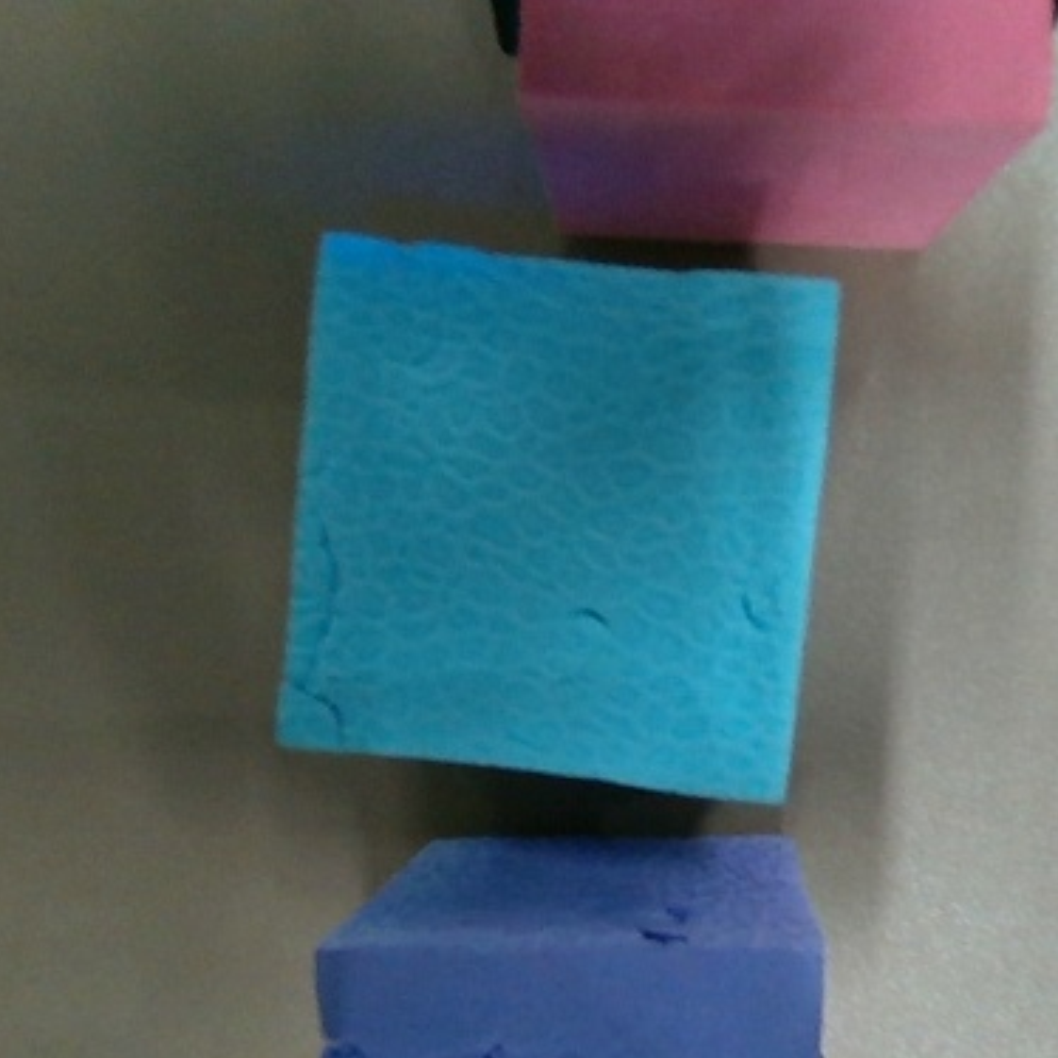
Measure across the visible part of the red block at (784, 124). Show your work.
True size ≈ 6.0 cm
Edge pixels: (533, 124), (1042, 124)
Apparent size = 1042 - 533 = 509 px
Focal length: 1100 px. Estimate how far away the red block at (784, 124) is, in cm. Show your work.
Depth = focal length * true size / apparent size = 1100 * 6.0 / 509 = 13.0 cm
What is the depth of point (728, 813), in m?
0.185
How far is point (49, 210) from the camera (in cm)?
18.5
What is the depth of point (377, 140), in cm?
18.2
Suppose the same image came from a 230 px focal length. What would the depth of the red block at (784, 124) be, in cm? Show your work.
Depth = focal length * true size / apparent size = 230 * 6.0 / 509 = 2.7 cm
